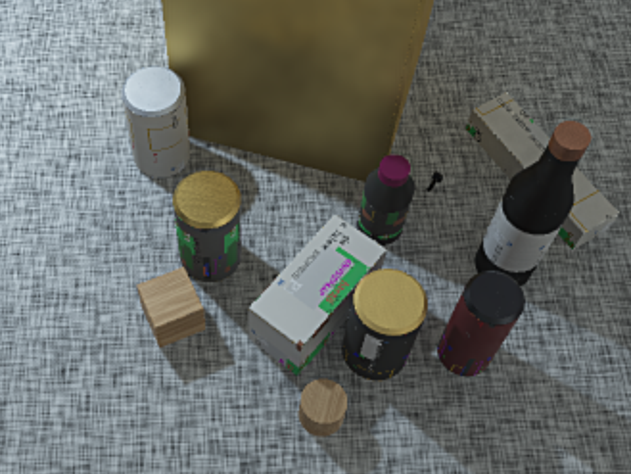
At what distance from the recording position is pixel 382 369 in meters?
0.891

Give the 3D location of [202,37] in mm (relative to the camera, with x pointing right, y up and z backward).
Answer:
(-112, 198, -899)

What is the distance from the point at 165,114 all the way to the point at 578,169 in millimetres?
444

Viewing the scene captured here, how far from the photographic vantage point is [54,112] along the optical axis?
1058 mm

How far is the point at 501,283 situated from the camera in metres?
0.834

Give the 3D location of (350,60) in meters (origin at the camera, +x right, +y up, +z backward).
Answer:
(0.031, 0.166, -0.873)

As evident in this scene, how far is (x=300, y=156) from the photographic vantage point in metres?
1.029

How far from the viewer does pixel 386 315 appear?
823 millimetres

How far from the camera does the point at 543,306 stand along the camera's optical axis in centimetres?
97.7

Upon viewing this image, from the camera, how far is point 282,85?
93.0 centimetres

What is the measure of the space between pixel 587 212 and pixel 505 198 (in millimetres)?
151

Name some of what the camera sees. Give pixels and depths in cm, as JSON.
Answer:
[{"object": "bottle", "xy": [534, 206], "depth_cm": 85.4}, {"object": "box", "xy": [313, 294], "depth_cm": 88.1}, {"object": "can", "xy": [480, 323], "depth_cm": 82.3}]

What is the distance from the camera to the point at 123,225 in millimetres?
989
